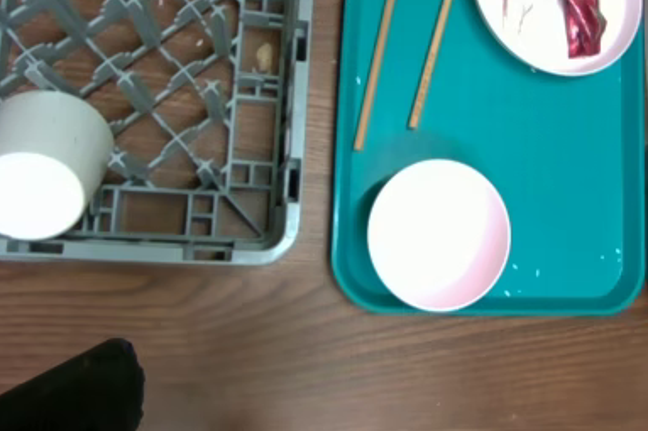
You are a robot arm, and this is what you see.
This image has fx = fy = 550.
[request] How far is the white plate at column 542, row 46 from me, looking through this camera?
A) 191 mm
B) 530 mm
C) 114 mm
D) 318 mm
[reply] B
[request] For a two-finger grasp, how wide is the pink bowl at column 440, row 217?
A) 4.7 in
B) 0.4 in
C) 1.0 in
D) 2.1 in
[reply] A
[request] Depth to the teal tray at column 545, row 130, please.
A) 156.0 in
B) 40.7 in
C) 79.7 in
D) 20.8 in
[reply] D
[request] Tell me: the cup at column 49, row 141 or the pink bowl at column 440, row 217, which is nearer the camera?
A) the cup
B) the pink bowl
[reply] A
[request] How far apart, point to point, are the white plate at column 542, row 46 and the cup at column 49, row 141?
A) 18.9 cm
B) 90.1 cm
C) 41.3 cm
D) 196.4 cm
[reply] C
